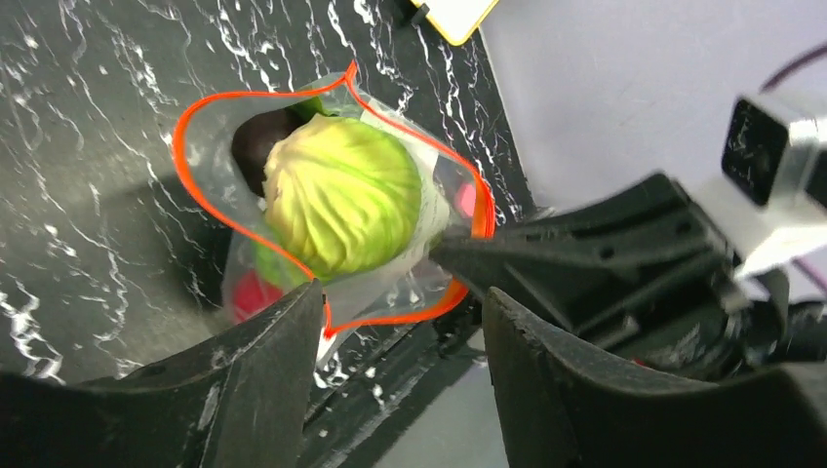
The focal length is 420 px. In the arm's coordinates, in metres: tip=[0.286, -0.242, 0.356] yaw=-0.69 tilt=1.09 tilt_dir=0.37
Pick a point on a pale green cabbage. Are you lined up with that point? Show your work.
Pale green cabbage: pixel (341, 195)
Spot straight below the gripper: (160, 259)
Gap right in the image ≈ 0.024 m
Gap up in the image ≈ 0.042 m
Image right, in the arm's axes = (cos(yaw), sin(yaw)) = (cos(-0.69), sin(-0.69)) = (0.771, -0.637)
Image up, in the arm's axes = (-sin(yaw), cos(yaw)) = (0.637, 0.771)
Move = gap right × image right + gap up × image up = 0.024 × (0.771, -0.637) + 0.042 × (0.637, 0.771) = (0.045, 0.017) m
Target = tip + move = (0.286, -0.242) + (0.045, 0.017) = (0.331, -0.225) m
Distance to move = √(0.045² + 0.017²) = 0.048 m
Lined up (within 0.02 m)? 0.048 ≥ 0.02, so no
